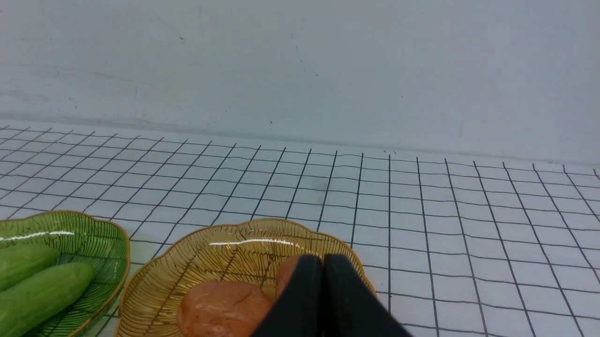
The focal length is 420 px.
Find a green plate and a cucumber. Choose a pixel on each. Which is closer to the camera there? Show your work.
Green plate: pixel (90, 240), depth ≈ 52.8 cm
Cucumber: pixel (32, 301), depth ≈ 41.3 cm
Compare the depths: 41.3 < 52.8
Closer to the camera: cucumber
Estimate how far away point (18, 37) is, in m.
0.773
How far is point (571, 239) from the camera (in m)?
0.558
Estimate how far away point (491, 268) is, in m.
0.511
